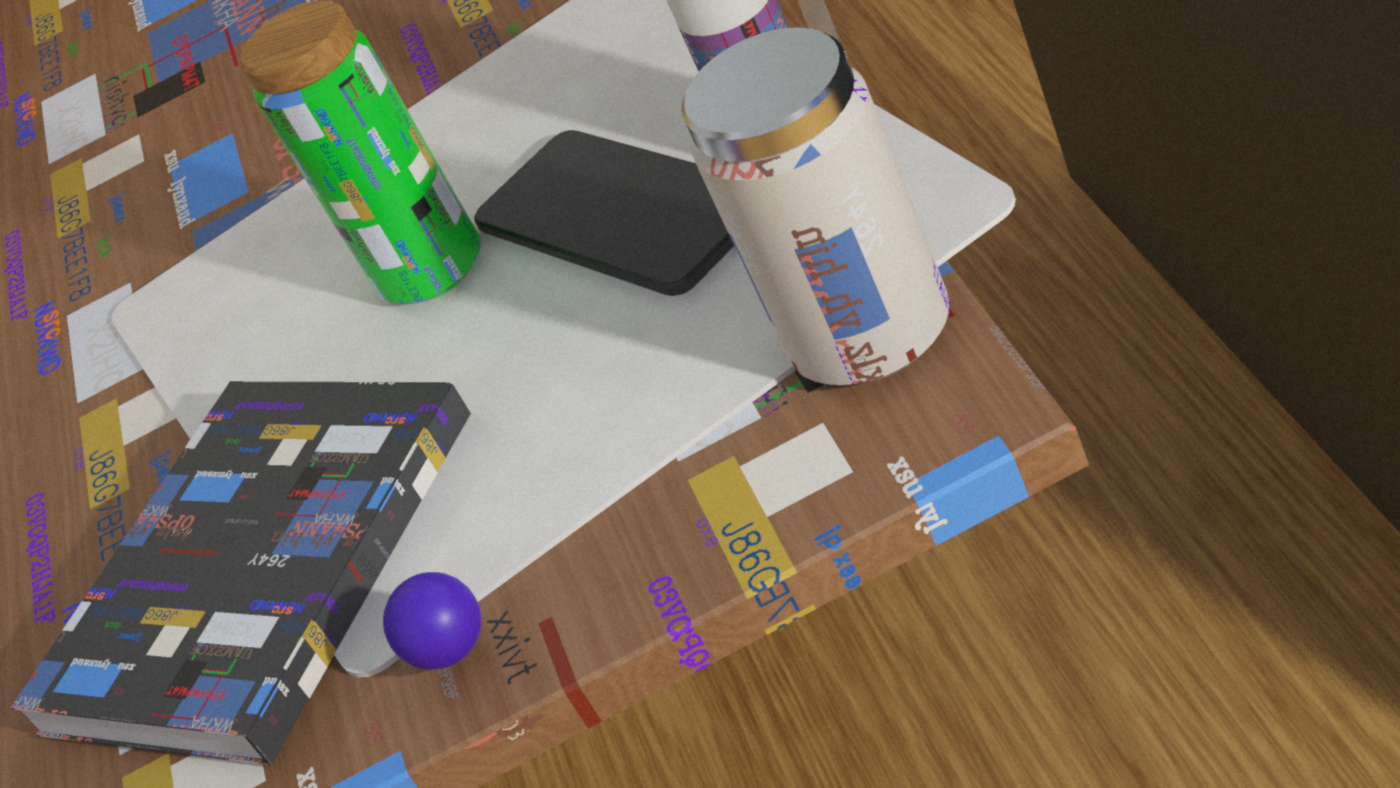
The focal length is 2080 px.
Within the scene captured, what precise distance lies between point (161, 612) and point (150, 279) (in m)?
0.310

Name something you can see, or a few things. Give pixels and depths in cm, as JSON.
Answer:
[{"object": "ball", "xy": [432, 620], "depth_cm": 83.0}, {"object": "book", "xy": [245, 569], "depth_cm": 91.6}]

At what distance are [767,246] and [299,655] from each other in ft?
0.850

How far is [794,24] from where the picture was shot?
2483mm

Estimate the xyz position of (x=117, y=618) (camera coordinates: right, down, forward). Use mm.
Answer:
(-259, 100, 925)

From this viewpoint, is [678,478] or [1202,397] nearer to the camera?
[678,478]

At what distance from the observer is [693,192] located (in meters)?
1.018

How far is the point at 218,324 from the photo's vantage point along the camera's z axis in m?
1.106

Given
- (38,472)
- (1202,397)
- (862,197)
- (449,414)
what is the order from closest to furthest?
1. (862,197)
2. (449,414)
3. (38,472)
4. (1202,397)

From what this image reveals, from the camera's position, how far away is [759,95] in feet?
2.662

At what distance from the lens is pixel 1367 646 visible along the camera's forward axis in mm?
1569

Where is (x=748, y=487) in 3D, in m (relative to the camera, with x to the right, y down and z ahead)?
(0.020, 0.039, 0.871)

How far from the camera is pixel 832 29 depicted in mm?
2414

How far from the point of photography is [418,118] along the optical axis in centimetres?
118.3

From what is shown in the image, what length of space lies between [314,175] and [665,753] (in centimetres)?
86.9

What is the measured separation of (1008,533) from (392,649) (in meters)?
1.017

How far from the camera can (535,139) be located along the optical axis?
1.121 m

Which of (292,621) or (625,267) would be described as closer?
(292,621)
